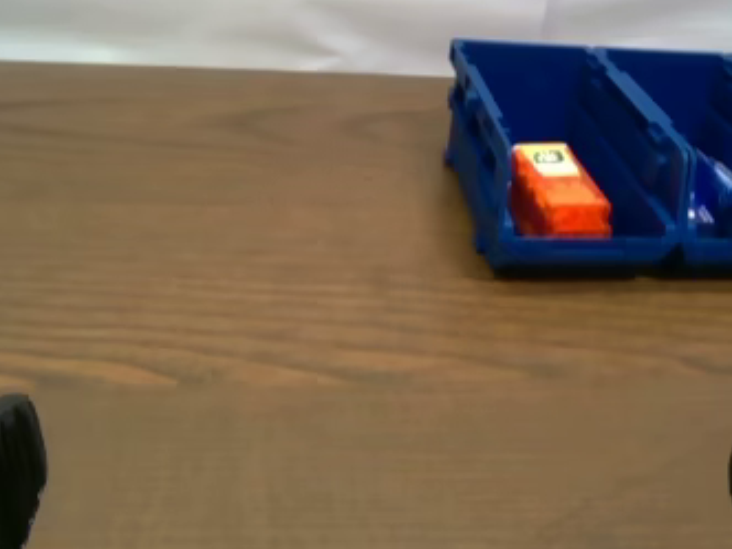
Question: Please report the left/right offset of the orange box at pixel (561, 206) from the gripper. (in cm) Tell me briefly.
Answer: About 8.4cm right, I think.

Question: Depth reading at the orange box? (in cm) Tell me briefly.
Answer: 38.6cm from the camera.

